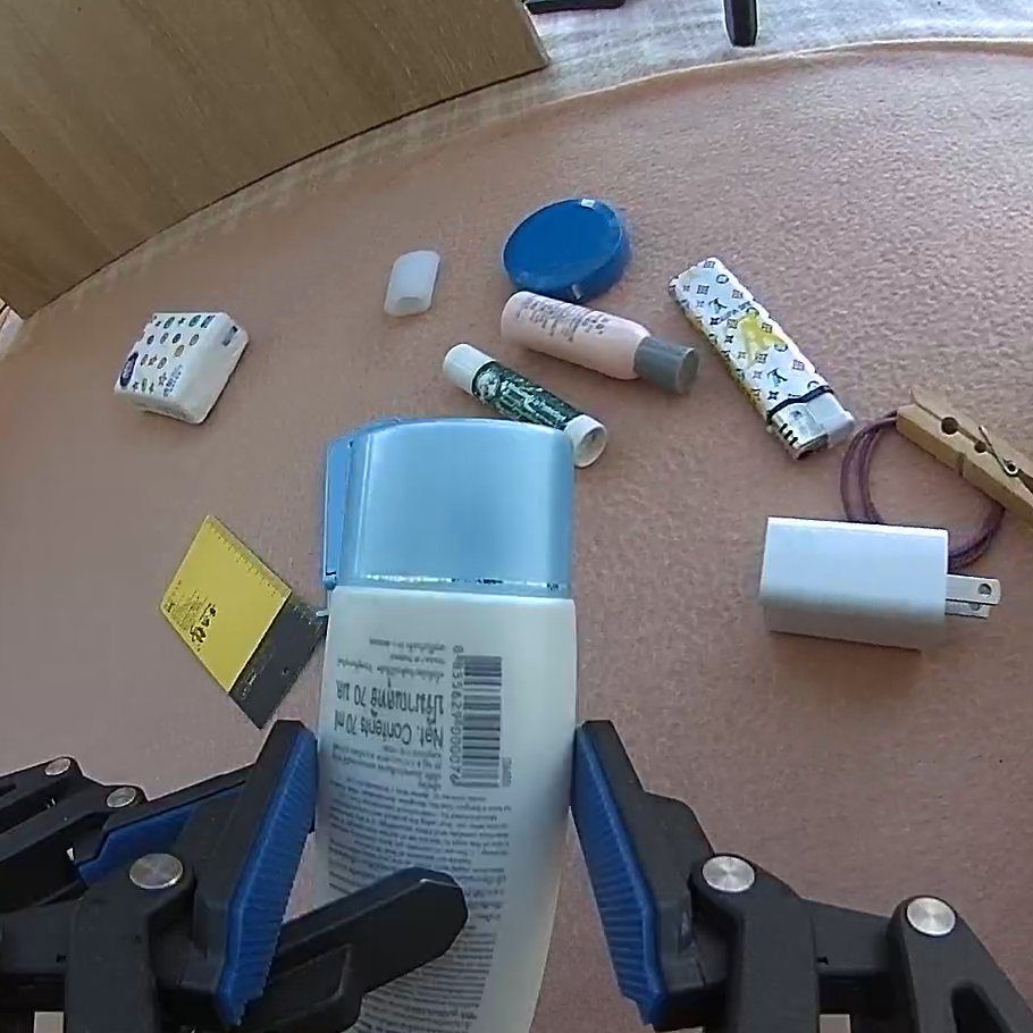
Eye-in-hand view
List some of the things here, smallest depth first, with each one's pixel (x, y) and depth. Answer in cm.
1. white power adapter: [895, 586], 13.5 cm
2. patterned lighter: [792, 399], 18.6 cm
3. pink bottle: [614, 346], 21.6 cm
4. blue round lid: [574, 250], 24.5 cm
5. yellow sticky note pad: [223, 601], 28.9 cm

